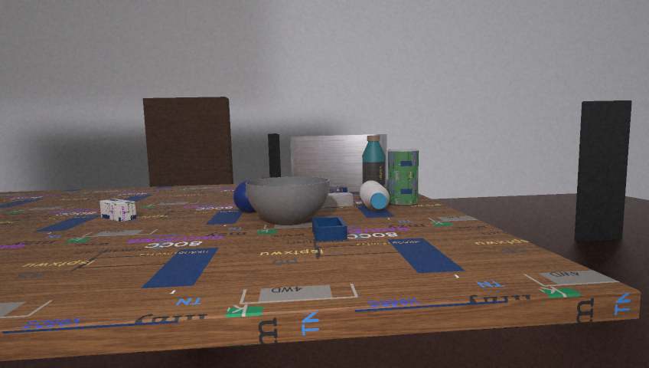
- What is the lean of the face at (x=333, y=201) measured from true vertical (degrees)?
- Roughly 0 degrees
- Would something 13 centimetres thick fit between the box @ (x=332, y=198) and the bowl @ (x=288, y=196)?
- Nope
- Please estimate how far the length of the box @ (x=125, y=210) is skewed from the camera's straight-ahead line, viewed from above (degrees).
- Roughly 55 degrees
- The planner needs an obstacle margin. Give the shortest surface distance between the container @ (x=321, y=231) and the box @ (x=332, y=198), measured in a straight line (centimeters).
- Roughly 19 centimetres
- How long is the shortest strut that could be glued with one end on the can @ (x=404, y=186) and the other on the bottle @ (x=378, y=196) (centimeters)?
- Roughly 1 centimetre
